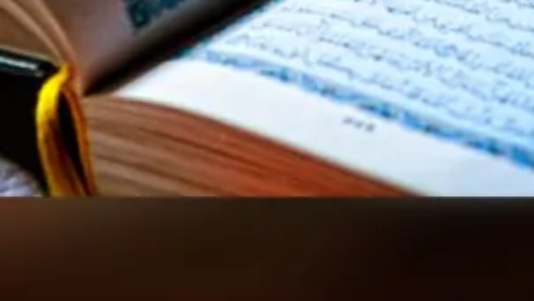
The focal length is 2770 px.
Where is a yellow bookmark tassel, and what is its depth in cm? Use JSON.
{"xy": [64, 138], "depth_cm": 71.7}
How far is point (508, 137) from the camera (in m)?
0.692
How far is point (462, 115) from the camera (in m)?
0.698
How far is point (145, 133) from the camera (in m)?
0.704
